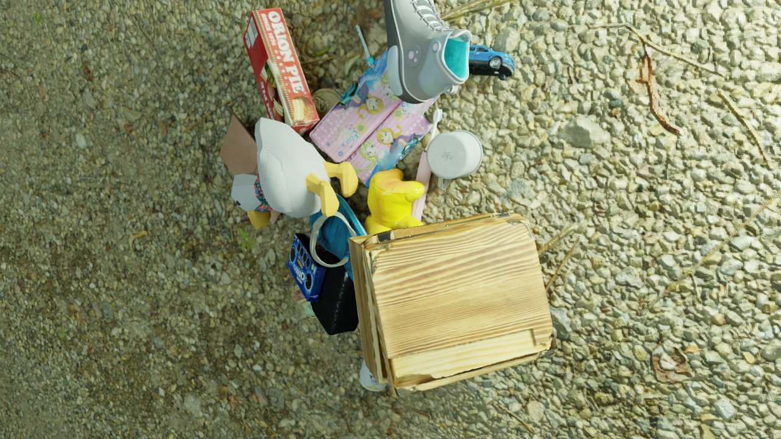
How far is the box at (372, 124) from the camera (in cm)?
103.5
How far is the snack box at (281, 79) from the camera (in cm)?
109.0
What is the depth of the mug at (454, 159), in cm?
98.5
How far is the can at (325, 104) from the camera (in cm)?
109.7
